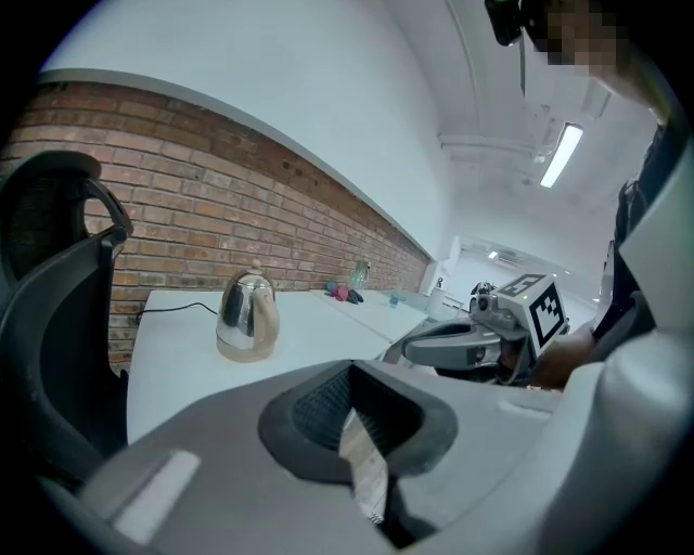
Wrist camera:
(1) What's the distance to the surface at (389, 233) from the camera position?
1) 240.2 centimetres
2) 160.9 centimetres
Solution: 2)
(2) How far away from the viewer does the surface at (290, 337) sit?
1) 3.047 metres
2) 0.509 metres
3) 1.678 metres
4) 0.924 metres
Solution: 2)
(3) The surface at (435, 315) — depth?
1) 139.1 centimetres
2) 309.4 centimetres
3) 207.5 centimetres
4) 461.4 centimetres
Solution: 1)
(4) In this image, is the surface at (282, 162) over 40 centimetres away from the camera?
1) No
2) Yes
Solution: 2)
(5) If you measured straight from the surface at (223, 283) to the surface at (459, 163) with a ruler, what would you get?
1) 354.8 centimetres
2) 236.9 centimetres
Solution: 1)
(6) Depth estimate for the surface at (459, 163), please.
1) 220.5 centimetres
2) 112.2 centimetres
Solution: 1)
